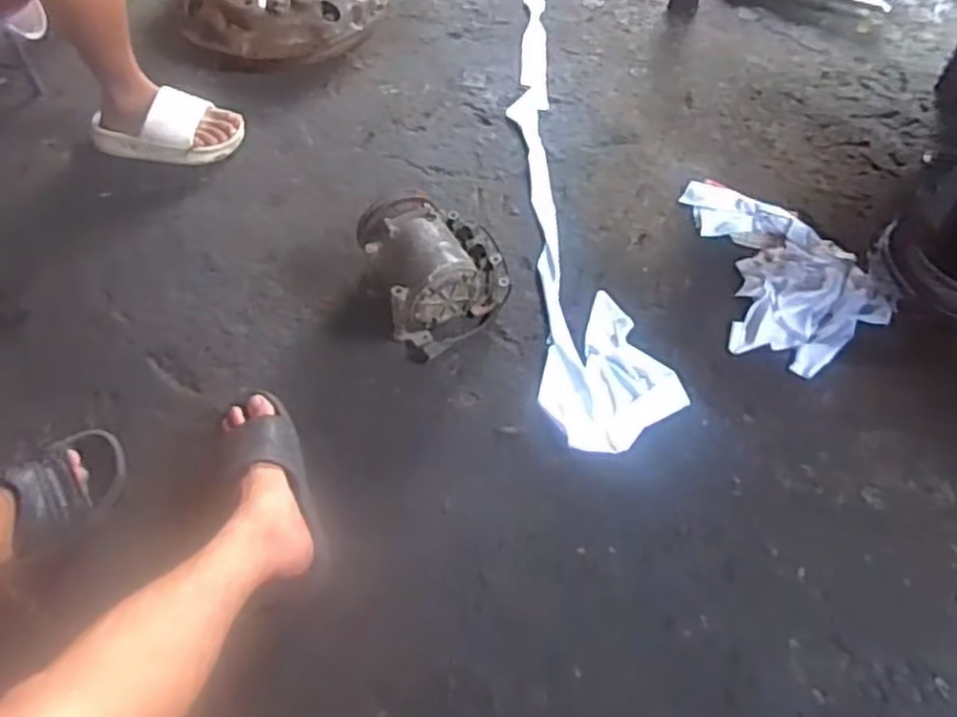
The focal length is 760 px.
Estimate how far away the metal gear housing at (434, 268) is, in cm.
112.2
